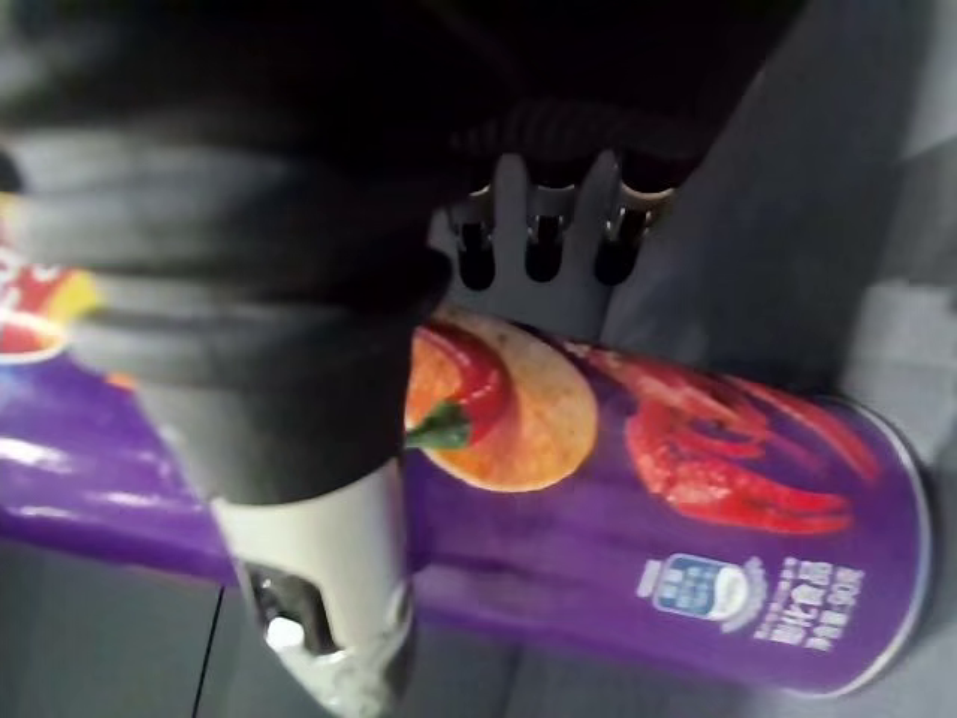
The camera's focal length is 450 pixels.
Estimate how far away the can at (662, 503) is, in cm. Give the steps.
Actual size ≈ 6.0 cm
Edges: (628, 657), (692, 371)
Size in the image = sqrt((692 - 628)^2 + (657 - 371)^2) = 293 px
Depth = focal length * actual size / size in the image = 450 * 6.0 / 293 = 9.2 cm
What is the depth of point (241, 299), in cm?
4.7
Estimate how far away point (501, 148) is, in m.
0.071
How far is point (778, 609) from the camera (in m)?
0.089
